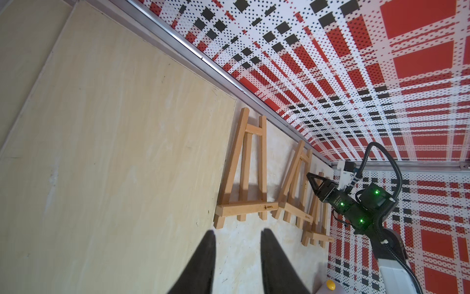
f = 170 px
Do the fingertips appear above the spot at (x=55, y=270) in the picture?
yes
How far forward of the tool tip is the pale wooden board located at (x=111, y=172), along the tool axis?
6 inches
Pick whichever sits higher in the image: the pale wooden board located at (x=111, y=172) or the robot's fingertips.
the pale wooden board located at (x=111, y=172)
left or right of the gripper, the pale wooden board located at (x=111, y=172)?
left
